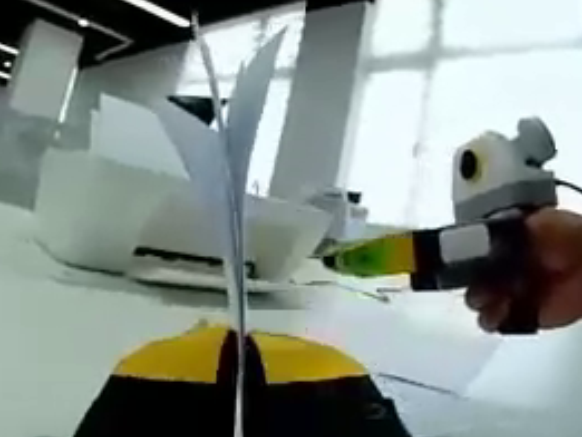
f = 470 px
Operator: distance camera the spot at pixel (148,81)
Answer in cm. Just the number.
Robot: 529.9
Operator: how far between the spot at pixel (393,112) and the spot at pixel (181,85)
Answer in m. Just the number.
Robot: 2.689
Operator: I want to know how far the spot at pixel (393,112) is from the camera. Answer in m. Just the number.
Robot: 3.015
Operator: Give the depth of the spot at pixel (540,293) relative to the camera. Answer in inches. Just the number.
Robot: 12.3
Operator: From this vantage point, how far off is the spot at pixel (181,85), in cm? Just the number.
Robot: 480.7
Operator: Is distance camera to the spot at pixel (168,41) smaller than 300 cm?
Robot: No.
